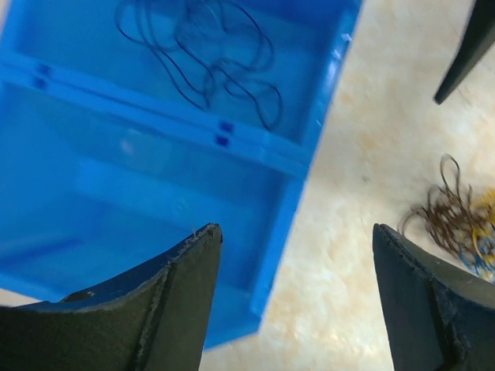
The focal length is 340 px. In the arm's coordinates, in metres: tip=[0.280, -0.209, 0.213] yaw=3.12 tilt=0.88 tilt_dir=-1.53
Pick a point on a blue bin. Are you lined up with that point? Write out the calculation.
Blue bin: pixel (63, 43)
Where the gripper would land if lowered straight down: (311, 209)
Error right in the image ≈ -0.198 m
Error up in the image ≈ 0.139 m
Image right, in the arm's axes = (cos(yaw), sin(yaw)) = (cos(3.12), sin(3.12)) = (-1.000, 0.022)
Image up, in the arm's axes = (-sin(yaw), cos(yaw)) = (-0.022, -1.000)
Move = error right × image right + error up × image up = -0.198 × (-1.000, 0.022) + 0.139 × (-0.022, -1.000) = (0.195, -0.143) m
Target = tip + move = (0.280, -0.209) + (0.195, -0.143) = (0.475, -0.352) m
Length of the move = √(0.195² + (-0.143)²) = 0.242 m
Lined up (within 0.02 m)? 0.242 ≥ 0.02, so no
